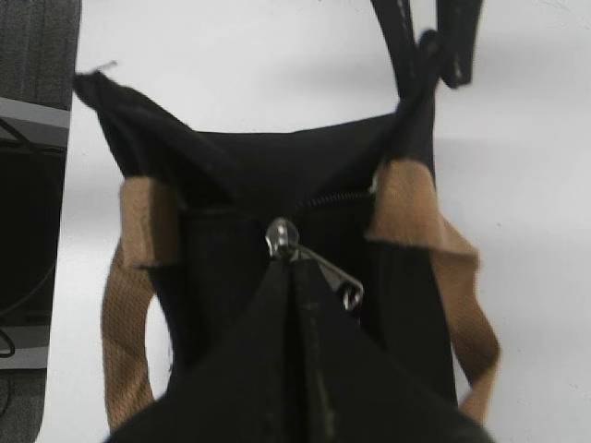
measured depth of the spot at (x=30, y=163) ... 56.1 cm
range the spot at (x=191, y=59) to the spot at (x=373, y=252) ... 25.0 cm
lens-to-spot at (x=298, y=283) distance ... 10.3 cm
